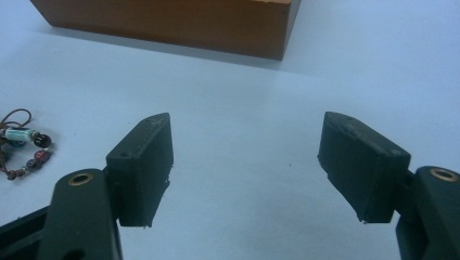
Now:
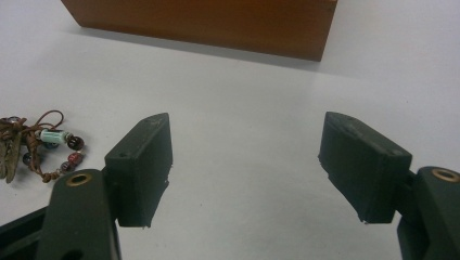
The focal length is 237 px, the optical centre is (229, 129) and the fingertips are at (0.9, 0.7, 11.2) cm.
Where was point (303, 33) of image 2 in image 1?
[263, 33]
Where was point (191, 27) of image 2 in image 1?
[160, 28]
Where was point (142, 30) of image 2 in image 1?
[113, 31]
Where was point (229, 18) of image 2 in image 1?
[194, 20]
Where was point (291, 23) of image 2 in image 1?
[251, 24]
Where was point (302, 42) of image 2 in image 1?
[263, 43]
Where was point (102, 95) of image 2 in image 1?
[71, 94]
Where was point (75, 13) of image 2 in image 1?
[45, 13]
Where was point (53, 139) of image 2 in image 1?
[18, 136]
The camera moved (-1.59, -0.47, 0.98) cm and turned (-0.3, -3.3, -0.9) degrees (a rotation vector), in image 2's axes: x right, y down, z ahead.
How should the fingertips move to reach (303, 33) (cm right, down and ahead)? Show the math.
Same point in image 1: (263, 33)
Lens distortion: small
Without the rotation = (263, 33) rotated by (0.3, 3.3, 0.9) degrees = (279, 31)
Parallax in x = 279 − 303 = -24 px
Pixels from centre = 279 − 229 = 50 px
Depth = (focal length × move right − pixels from centre × move ahead) ÷ parallax = (237 × (-1.59) − 50 × 0.98) ÷ (-24) = (-376.83 − 49) ÷ (-24) = -425.83 ÷ (-24) = 17.7 cm
Right of the camera = (x − centre x) × depth ÷ focal length = (303 − 229) × 17.7 ÷ 237 = 5.5 cm
Down from the camera = (y − centre y) × depth ÷ focal length = (33 − 129) × 17.7 ÷ 237 = -7.2 cm
From the fingertips = (right, down, depth) − fingertips = (5.5, -7.2, 17.7) − (0.9, 0.7, 11.2) = (4.6, -7.9, 6.5) cm
Is that point where the fingertips would close? no
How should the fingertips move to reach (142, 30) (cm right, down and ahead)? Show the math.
Same point in image 1: (113, 31)
Lens distortion: small, but there's too little parallax to triangulate reliably
Depth by eye ≈ 23.2 cm
Right of the camera = (x − centre x) × depth ÷ focal length = (142 − 229) × 23.2 ÷ 237 = -8.5 cm
Down from the camera = (y − centre y) × depth ÷ focal length = (30 − 129) × 23.2 ÷ 237 = -9.7 cm
From the fingertips = (right, down, depth) − fingertips = (-8.5, -9.7, 23.2) − (0.9, 0.7, 11.2) = (-9.4, -10.4, 12.0) cm
Is that point where the fingertips would close? no
